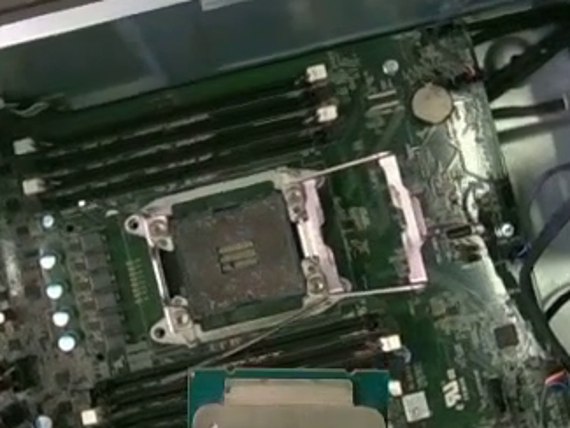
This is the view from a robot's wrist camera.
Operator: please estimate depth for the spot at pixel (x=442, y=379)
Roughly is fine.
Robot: 356 mm.
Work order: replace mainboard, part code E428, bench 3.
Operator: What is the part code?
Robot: E428
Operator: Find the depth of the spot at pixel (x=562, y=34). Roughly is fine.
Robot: 367 mm.
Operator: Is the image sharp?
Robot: No, it is somewhat blurry and low in detail.
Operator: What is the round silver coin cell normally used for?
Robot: Keeping the clock and settings powered
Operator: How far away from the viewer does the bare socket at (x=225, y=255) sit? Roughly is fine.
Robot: 349 mm.
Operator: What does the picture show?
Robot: A processor is held at the bottom edge of the view, near an open, empty socket on a green computer motherboard with memory slots on either side.
